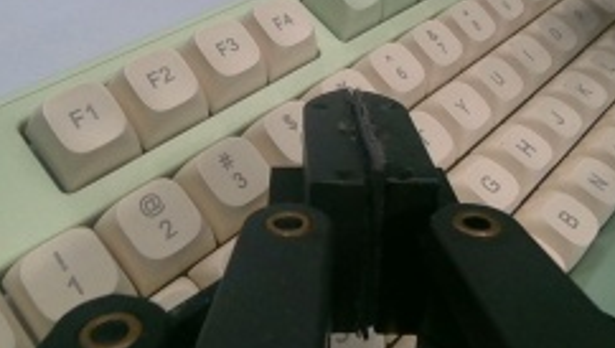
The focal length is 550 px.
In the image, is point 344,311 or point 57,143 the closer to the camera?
point 344,311

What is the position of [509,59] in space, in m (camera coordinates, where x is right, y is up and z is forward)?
(0.061, 0.035, 0.166)

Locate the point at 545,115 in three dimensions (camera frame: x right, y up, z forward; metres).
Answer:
(0.067, 0.017, 0.157)

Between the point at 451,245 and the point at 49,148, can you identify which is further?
the point at 49,148

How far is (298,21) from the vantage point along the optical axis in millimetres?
143

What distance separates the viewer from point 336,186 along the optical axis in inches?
3.10

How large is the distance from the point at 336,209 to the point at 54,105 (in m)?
0.065

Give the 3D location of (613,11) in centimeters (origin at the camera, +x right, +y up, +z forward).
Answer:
(11.2, 5.9, 19.9)

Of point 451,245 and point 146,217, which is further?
point 146,217

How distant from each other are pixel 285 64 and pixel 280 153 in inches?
1.16

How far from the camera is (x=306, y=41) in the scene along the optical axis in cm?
14.2

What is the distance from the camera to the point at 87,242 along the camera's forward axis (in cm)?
10.0

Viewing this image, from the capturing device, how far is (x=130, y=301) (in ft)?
0.208

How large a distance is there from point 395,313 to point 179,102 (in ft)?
0.214

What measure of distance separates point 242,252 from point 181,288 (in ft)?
0.133

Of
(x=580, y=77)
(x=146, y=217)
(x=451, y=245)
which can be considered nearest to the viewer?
(x=451, y=245)

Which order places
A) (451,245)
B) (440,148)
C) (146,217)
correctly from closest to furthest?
(451,245) < (146,217) < (440,148)

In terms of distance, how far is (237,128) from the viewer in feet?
0.425

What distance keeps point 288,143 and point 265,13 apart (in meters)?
0.038

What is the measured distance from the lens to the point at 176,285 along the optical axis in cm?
10.4

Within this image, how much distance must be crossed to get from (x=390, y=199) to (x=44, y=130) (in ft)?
0.236

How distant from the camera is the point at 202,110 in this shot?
0.126 meters

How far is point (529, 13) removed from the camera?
0.183 metres
